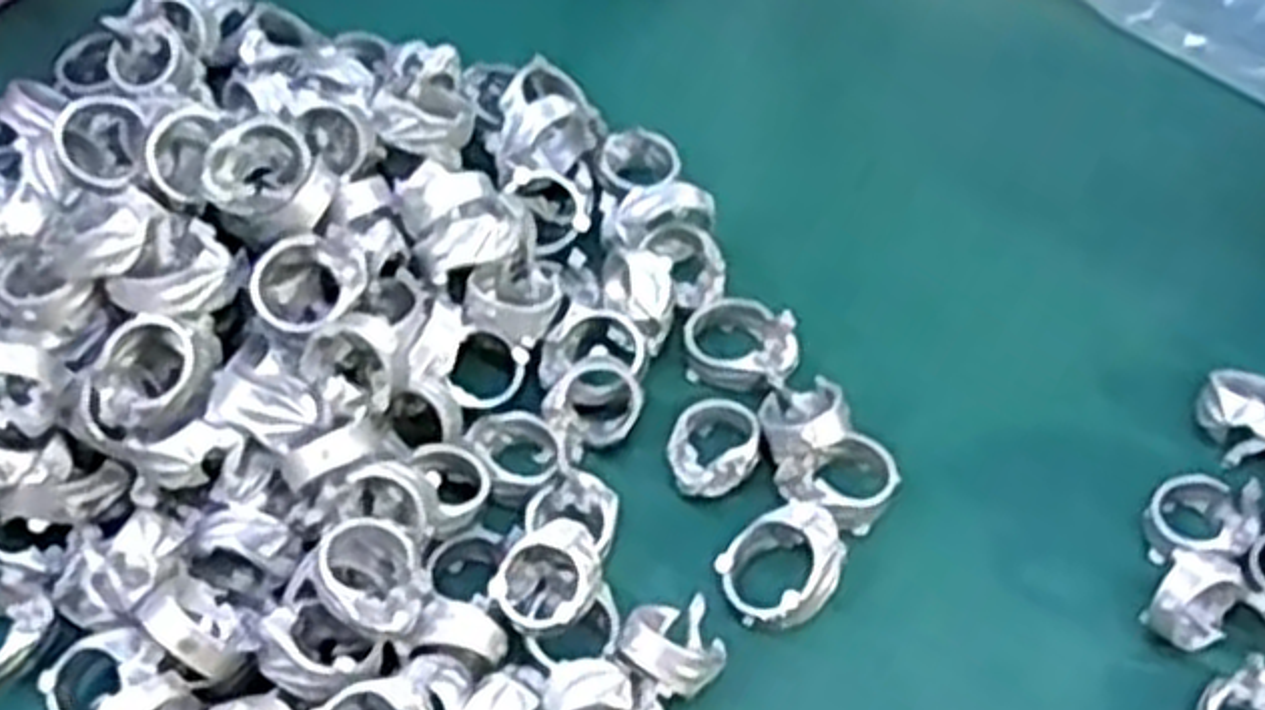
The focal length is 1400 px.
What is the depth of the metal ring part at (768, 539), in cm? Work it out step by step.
Opposite edges: (730, 605), (837, 524)
Physical size ≈ 3.3 cm
Apparent size = √((837 − 730)² + (605 − 524)²) = 134 px
Distance from the camera = focal length × physical size / apparent size = 1400 × 3.3 / 134 = 34.5 cm
